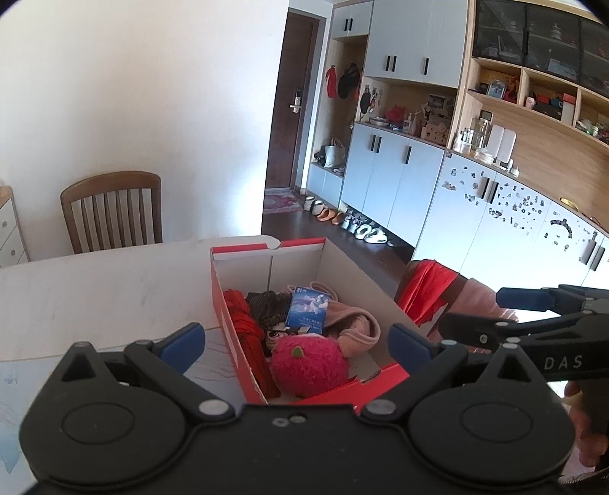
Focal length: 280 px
What depth would a depth sensor at the camera report for the spot at pixel (503, 107)? Give it in cm.
=> 137.6 cm
At which pixel can you see a folded red cloth, and how far away, in cm?
=> (247, 328), 36.6 cm
Give the pixel coordinates of the blue packet.
=> (308, 308)
Find the real distance, not the image one, between the spot at pixel (268, 377) and the spot at pixel (333, 233). Give it in cm.
=> 226.3 cm
Please determine whether the spot at pixel (482, 369) is closer to the camera than the pink plush ball.
=> Yes
Give the pixel coordinates of the white desk.
=> (95, 289)
